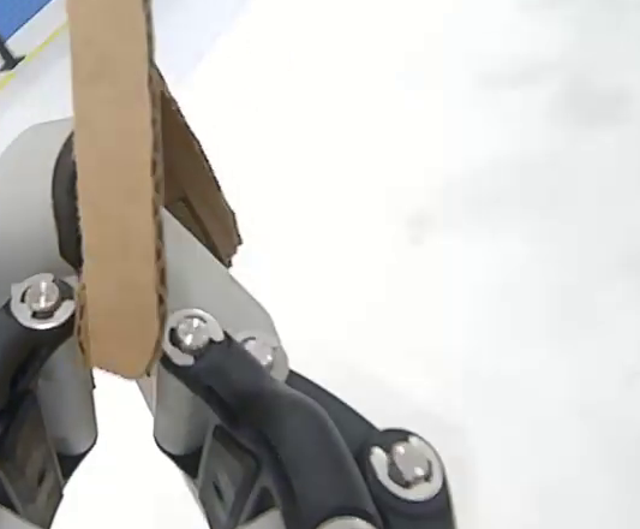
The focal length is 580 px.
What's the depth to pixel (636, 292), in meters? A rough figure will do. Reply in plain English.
The z-distance from the camera to pixel (636, 292) is 0.34 meters.

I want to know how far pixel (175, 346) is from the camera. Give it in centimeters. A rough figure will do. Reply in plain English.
Seen from the camera, pixel (175, 346) lies at a depth of 9 centimeters.

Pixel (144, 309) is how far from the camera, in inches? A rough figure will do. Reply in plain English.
The range from the camera to pixel (144, 309) is 3 inches.

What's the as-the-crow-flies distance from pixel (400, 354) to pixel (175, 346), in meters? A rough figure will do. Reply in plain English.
The real-world distance between pixel (400, 354) and pixel (175, 346) is approximately 0.27 meters.

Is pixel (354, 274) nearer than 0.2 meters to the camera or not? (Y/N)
N.

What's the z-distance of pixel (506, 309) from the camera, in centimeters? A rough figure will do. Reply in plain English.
Pixel (506, 309) lies at roughly 35 centimeters from the camera.

